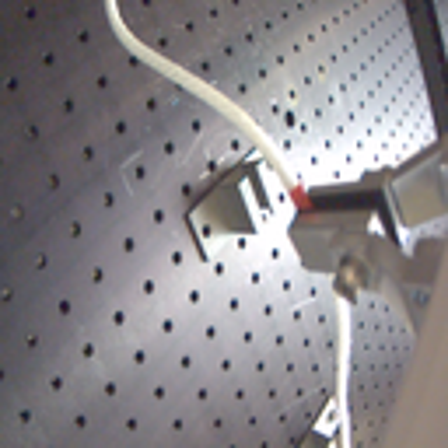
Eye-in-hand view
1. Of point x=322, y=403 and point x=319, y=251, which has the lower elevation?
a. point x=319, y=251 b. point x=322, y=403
b
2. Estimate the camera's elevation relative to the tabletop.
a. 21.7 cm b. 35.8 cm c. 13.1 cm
a
